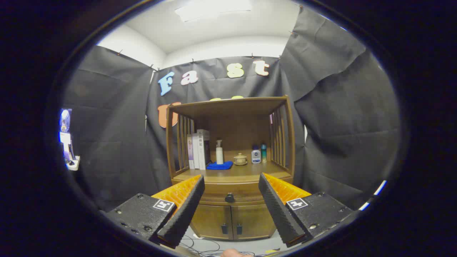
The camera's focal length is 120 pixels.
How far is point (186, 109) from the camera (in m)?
0.534
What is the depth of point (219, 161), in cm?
72.6
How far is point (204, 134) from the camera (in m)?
0.690
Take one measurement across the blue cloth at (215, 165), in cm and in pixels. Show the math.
Real size ≈ 15.2 cm
Edge pixels: (206, 166), (232, 164)
Size in pixels = √((232 − 206)² + (166 − 164)²) = 26 px
